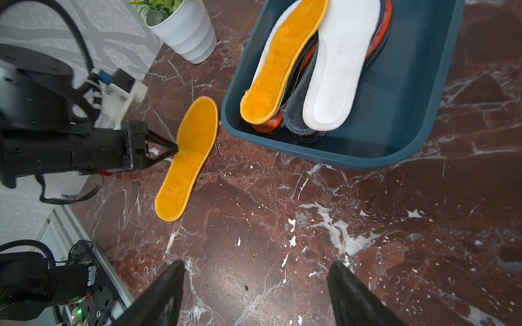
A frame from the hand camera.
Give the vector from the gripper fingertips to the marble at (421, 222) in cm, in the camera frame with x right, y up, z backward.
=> (18.3, -0.9, -10.6)
